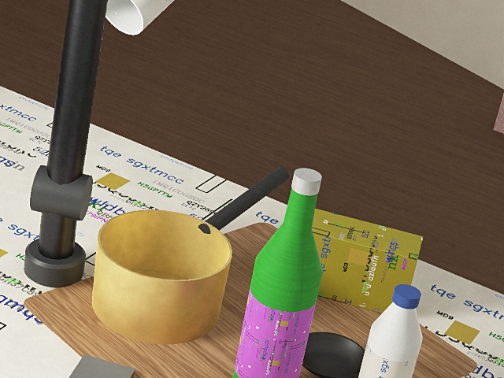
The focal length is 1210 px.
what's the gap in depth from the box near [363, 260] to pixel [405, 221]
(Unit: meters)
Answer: Around 1.56 m, I think.
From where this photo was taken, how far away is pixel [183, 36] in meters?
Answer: Its depth is about 4.08 m.
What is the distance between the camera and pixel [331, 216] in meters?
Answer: It's roughly 1.65 m from the lens.
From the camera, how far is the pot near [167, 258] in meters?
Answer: Roughly 1.62 m from the viewpoint.
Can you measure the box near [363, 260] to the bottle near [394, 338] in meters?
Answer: approx 0.28 m
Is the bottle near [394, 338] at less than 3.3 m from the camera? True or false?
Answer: true
